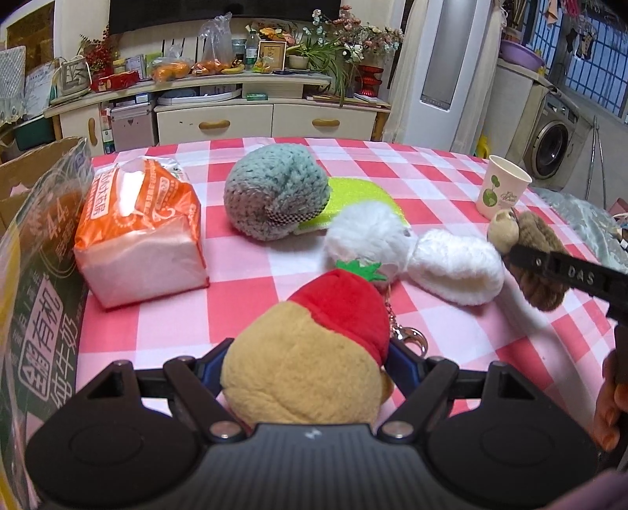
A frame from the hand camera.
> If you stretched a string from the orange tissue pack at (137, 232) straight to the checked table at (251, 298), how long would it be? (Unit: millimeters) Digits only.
92
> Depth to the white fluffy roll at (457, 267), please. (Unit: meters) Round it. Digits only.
0.21
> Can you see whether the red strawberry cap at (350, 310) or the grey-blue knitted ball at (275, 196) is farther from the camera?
grey-blue knitted ball
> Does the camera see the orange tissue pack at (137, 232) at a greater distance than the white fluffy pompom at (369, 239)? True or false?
false
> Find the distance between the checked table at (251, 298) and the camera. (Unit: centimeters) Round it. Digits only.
21
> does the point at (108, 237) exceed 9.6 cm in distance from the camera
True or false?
true
